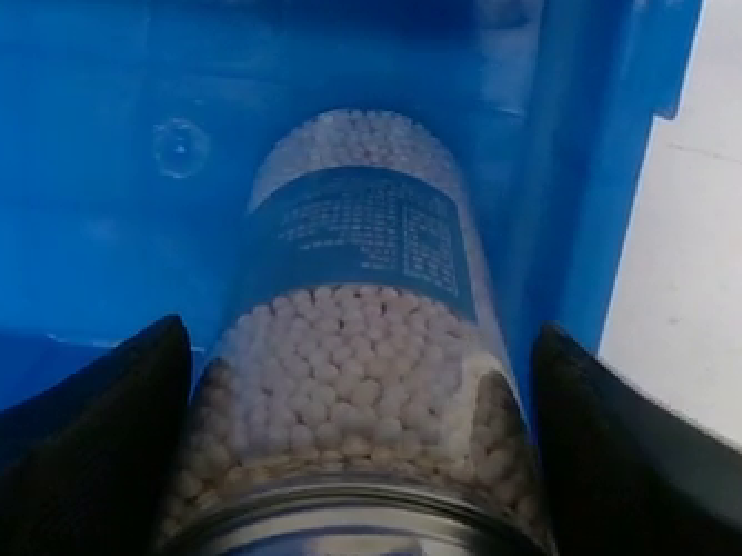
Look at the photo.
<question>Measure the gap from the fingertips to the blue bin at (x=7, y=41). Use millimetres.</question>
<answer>139 mm</answer>
